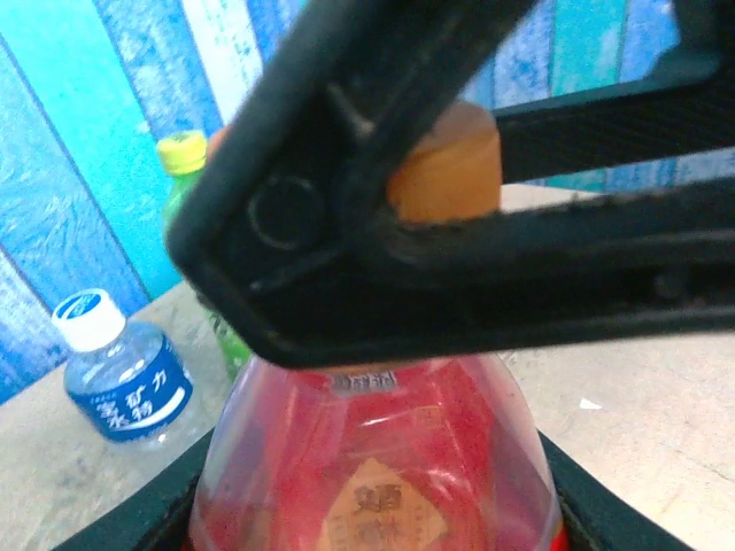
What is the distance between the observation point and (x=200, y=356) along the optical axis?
44.1cm

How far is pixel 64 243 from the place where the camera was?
0.46 meters

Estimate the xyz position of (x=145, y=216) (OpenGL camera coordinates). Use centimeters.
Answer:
(-26.5, 7.1, -52.7)

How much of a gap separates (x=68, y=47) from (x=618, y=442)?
1.927 feet

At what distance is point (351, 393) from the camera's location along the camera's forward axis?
6.1 cm

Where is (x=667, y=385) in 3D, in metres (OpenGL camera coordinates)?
(0.223, -0.082, -0.332)

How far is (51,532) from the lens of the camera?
1.028 feet

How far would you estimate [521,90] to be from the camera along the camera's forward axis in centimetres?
62.6

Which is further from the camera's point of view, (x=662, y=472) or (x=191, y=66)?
(x=191, y=66)

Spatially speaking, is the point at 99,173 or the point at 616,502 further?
the point at 99,173

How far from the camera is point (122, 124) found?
48.6 centimetres

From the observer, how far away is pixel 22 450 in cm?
37.7

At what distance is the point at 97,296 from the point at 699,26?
0.927ft

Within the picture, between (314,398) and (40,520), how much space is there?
382 mm

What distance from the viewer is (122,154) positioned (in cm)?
49.3

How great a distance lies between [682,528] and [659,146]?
0.927ft

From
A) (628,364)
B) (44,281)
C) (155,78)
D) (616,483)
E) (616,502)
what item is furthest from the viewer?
(155,78)

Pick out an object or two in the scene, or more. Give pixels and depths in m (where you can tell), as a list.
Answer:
- red bottle [373,460]: 0.059 m
- green bottle [185,185]
